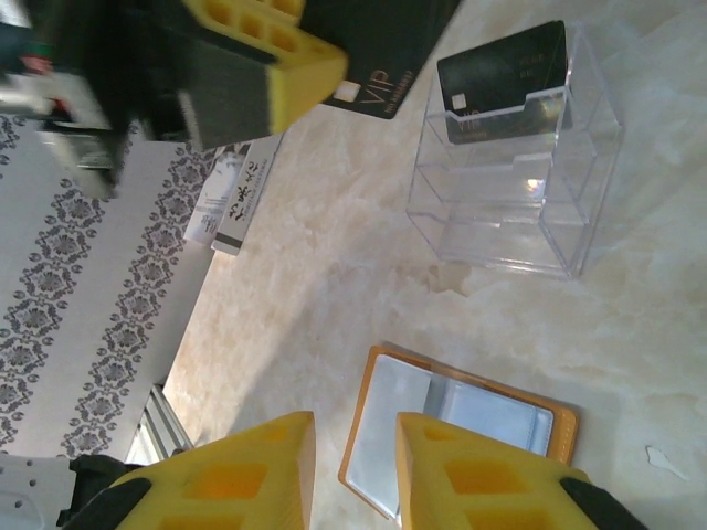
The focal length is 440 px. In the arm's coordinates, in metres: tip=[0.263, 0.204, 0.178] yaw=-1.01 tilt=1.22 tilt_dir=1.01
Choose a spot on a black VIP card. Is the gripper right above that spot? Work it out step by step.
Black VIP card: at (487, 77)
Where the gripper would land: (650, 483)
Error right in the image ≈ 0.007 m, ignoring height (the point only appears left of the landing spot because of the viewpoint)
Error up in the image ≈ 0.214 m
Image right, in the arm's axes = (cos(yaw), sin(yaw)) = (cos(-1.01), sin(-1.01)) = (0.532, -0.847)
Image up, in the arm's axes = (-sin(yaw), cos(yaw)) = (0.847, 0.532)
Move = error right · image right + error up · image up = 0.007 · (0.532, -0.847) + 0.214 · (0.847, 0.532) = (0.185, 0.108) m
Goal = tip + move = (0.263, 0.204) + (0.185, 0.108) = (0.448, 0.312) m
Distance to move = √(0.185² + 0.108²) = 0.214 m
Lined up (within 0.02 m)? 0.214 ≥ 0.02, so no
